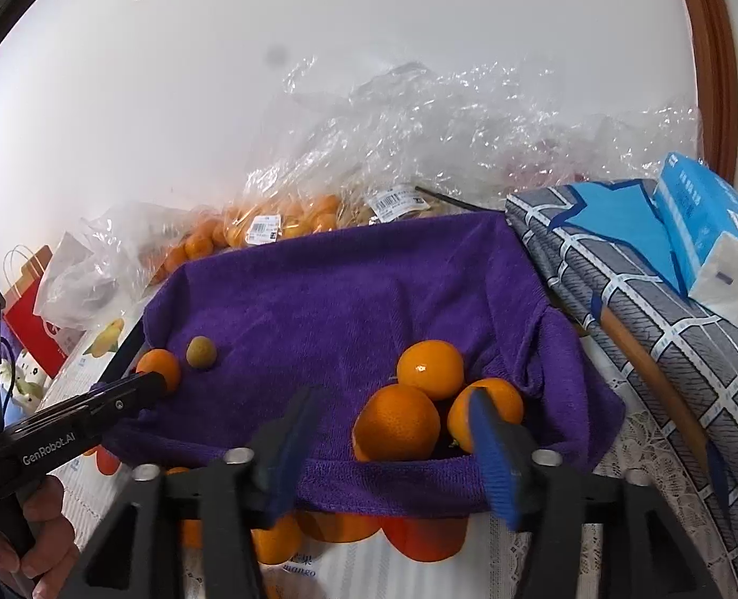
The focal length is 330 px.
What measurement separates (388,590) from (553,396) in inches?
4.49

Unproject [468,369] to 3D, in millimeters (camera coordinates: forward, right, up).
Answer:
(173, 55, -38)

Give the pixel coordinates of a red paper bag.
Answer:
(29,314)

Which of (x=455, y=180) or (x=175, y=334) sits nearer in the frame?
(x=175, y=334)

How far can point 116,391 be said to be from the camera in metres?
0.141

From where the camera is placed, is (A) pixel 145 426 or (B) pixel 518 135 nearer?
(A) pixel 145 426

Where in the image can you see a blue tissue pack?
[717, 234]

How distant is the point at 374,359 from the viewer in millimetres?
200

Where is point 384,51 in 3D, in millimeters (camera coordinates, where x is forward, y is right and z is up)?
(321, 12, 306)

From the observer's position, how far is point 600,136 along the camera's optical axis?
29.9 centimetres

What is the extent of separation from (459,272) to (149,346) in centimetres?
28.6

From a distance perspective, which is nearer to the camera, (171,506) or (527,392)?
(171,506)

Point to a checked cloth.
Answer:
(706,373)

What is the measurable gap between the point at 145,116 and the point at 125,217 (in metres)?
0.244

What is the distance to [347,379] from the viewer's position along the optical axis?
192mm

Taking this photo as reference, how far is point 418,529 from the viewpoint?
0.390 ft

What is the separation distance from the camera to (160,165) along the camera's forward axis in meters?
0.452

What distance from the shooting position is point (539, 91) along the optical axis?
307mm

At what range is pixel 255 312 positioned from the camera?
27.5cm

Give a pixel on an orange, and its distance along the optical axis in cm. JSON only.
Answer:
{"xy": [397, 423], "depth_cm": 12.7}

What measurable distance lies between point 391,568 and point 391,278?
204 millimetres
